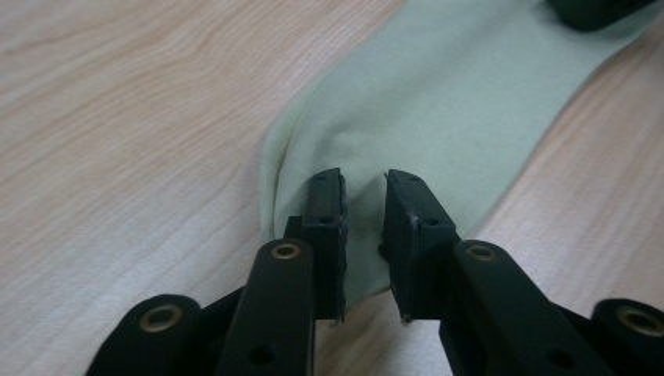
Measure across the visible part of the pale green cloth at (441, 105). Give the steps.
Actual size ≈ 7.5 cm
Opposite edges: (367, 42), (517, 170)
Size in the image = √((517 − 367)² + (170 − 42)²) = 197 px
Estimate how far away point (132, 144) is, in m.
0.120
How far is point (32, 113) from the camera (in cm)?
12.2
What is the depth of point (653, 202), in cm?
12.5
